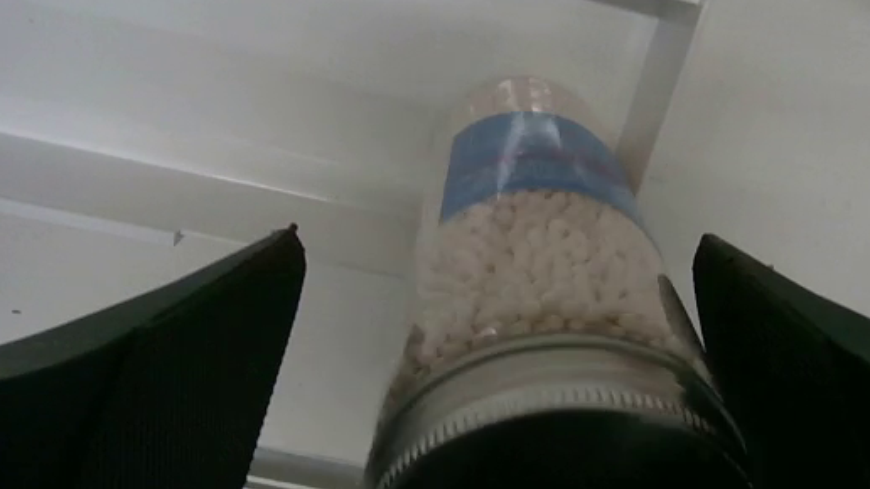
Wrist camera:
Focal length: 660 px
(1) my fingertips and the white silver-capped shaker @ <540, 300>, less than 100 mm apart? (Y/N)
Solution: Y
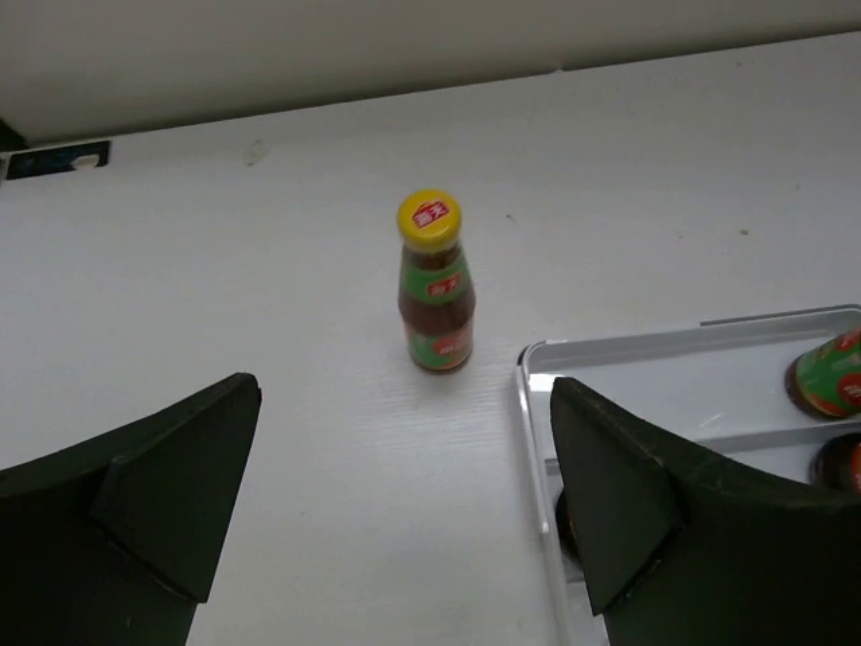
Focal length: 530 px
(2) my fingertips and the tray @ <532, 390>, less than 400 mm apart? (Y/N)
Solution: Y
